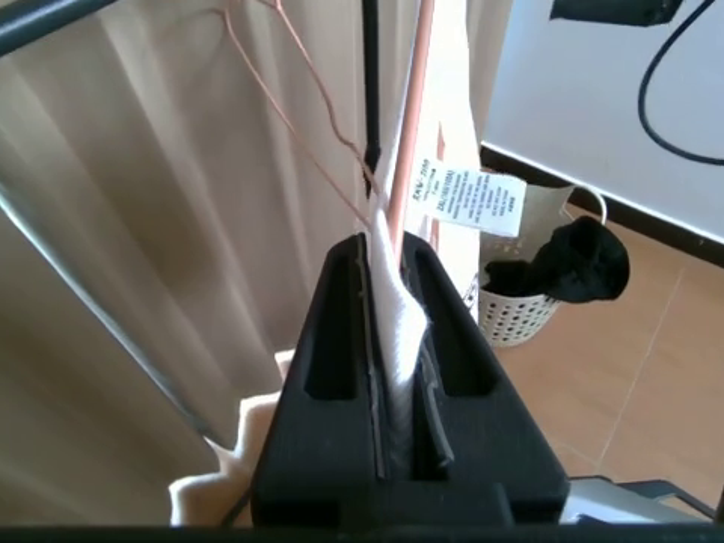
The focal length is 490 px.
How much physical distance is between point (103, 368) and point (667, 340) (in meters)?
1.485

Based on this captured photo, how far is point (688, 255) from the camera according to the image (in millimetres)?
1664

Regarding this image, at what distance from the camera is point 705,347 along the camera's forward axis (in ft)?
4.757

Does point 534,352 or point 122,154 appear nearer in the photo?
point 122,154

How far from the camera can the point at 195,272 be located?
878 millimetres

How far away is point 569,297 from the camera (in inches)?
46.40

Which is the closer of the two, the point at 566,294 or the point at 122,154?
the point at 122,154

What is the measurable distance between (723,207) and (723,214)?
0.096ft

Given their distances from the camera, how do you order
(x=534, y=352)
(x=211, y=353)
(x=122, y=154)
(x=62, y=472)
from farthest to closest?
1. (x=534, y=352)
2. (x=211, y=353)
3. (x=62, y=472)
4. (x=122, y=154)

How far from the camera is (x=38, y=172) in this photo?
1.755ft

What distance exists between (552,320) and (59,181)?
1357 mm

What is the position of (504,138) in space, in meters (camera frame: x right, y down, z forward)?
(0.514, -0.484, 1.800)

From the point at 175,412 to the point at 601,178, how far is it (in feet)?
5.024

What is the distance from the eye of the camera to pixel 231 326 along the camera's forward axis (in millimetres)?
1077

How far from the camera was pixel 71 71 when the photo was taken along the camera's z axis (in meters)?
0.519

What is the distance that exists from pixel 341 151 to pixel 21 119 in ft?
2.102

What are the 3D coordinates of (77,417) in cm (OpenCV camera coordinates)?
(-47.2, 24.2, 79.0)

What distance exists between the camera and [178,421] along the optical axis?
1028 millimetres

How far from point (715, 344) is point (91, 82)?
1.675 metres

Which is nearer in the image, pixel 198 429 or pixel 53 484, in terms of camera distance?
pixel 53 484

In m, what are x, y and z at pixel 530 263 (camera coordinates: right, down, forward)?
(0.486, -0.024, 1.445)

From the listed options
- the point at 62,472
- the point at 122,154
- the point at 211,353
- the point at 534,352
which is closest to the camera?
the point at 122,154

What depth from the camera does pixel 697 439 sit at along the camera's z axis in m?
1.286
